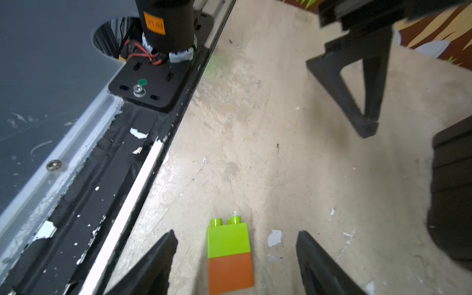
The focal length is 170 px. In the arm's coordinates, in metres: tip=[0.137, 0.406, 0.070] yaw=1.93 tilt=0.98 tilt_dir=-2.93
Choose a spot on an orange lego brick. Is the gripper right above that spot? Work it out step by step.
Orange lego brick: pixel (230, 269)
Where the gripper would land: (226, 242)
Gap right in the image: about 0.004 m
Gap up in the image: about -0.016 m
Image right, in the arm's axes = (cos(yaw), sin(yaw)) = (cos(1.93), sin(1.93)) = (-0.352, 0.936)
Image up, in the arm's axes = (-sin(yaw), cos(yaw)) = (-0.936, -0.352)
Move = gap right * image right + gap up * image up = 0.004 * (-0.352, 0.936) + (-0.016) * (-0.936, -0.352) = (0.014, 0.009) m
Target = tip + move = (0.137, 0.406) + (0.014, 0.009) = (0.151, 0.415) m
Length of the move = sqrt(0.014^2 + 0.009^2) = 0.017 m
Lined up (within 0.02 m)? 0.017 < 0.02, so yes
